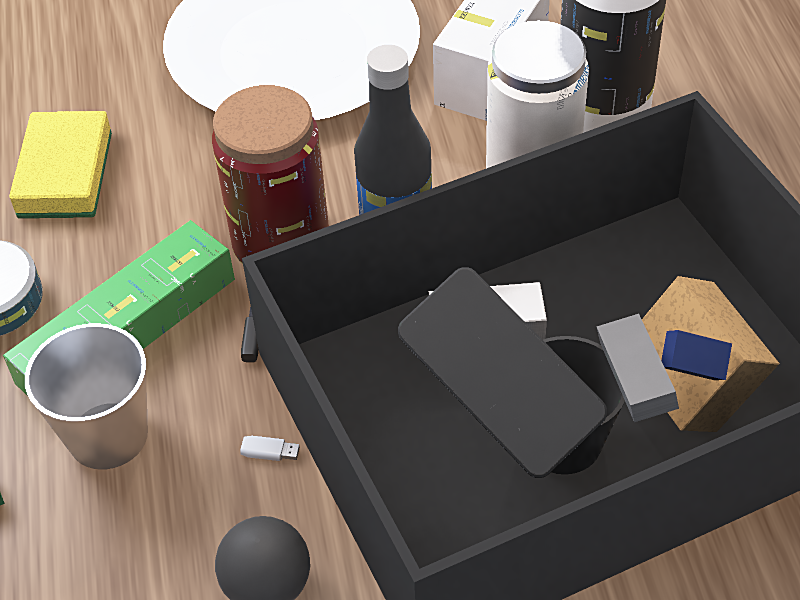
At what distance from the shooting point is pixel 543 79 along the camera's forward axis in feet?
3.712

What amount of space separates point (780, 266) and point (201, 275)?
46.7 centimetres

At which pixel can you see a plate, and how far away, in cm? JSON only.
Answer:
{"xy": [285, 47], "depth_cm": 138.6}

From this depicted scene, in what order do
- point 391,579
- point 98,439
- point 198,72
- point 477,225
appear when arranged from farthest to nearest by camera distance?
point 198,72 → point 477,225 → point 98,439 → point 391,579

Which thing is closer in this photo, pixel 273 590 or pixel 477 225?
pixel 273 590

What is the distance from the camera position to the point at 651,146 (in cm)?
117.3

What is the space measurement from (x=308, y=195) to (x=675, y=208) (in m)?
0.327

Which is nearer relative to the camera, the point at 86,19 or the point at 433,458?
the point at 433,458

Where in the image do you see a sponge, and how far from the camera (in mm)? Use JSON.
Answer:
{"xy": [61, 165], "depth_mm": 1259}

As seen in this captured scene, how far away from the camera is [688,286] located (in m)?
1.069

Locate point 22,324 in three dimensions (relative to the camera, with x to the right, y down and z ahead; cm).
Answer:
(-31.3, 2.0, 117.6)

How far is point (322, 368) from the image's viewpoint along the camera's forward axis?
113.9 cm

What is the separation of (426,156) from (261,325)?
182 millimetres

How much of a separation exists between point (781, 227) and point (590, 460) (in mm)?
237

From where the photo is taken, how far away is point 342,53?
4.519 ft

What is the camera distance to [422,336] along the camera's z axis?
1016 mm

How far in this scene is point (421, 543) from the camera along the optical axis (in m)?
1.036

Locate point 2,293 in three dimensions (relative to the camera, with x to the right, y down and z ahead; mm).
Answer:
(-325, -5, 1159)

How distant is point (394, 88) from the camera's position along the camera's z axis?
103.4 centimetres
